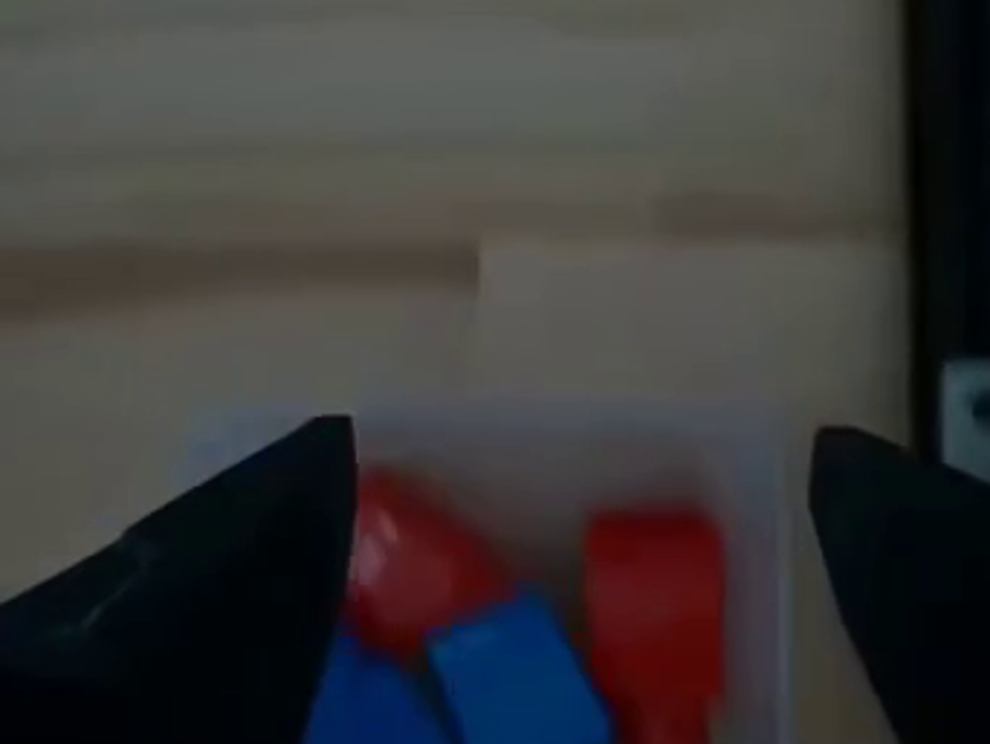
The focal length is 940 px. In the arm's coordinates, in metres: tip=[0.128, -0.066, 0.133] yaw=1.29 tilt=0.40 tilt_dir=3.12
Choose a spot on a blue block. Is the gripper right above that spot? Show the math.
Blue block: pixel (528, 710)
Where the gripper would land: (605, 374)
Error right in the image ≈ -0.017 m
Error up in the image ≈ -0.074 m
Image right, in the arm's axes = (cos(yaw), sin(yaw)) = (cos(1.29), sin(1.29)) = (0.277, 0.961)
Image up, in the arm's axes = (-sin(yaw), cos(yaw)) = (-0.961, 0.277)
Move = error right × image right + error up × image up = -0.017 × (0.277, 0.961) + (-0.074) × (-0.961, 0.277) = (0.066, -0.037) m
Target = tip + move = (0.128, -0.066) + (0.066, -0.037) = (0.194, -0.103) m
Distance to move = √(0.066² + (-0.037)²) = 0.076 m
Lined up (within 0.02 m)? 0.076 ≥ 0.02, so no
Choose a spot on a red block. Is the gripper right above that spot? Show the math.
Red block: pixel (649, 548)
Where the gripper would land: (605, 374)
Error right in the image ≈ 0.011 m
Error up in the image ≈ -0.038 m
Image right, in the arm's axes = (cos(yaw), sin(yaw)) = (cos(1.29), sin(1.29)) = (0.277, 0.961)
Image up, in the arm's axes = (-sin(yaw), cos(yaw)) = (-0.961, 0.277)
Move = error right × image right + error up × image up = 0.011 × (0.277, 0.961) + (-0.038) × (-0.961, 0.277) = (0.040, 0.000) m
Target = tip + move = (0.128, -0.066) + (0.040, 0.000) = (0.168, -0.066) m
Distance to move = √(0.040² + 0.000²) = 0.040 m
Lined up (within 0.02 m)? 0.040 ≥ 0.02, so no
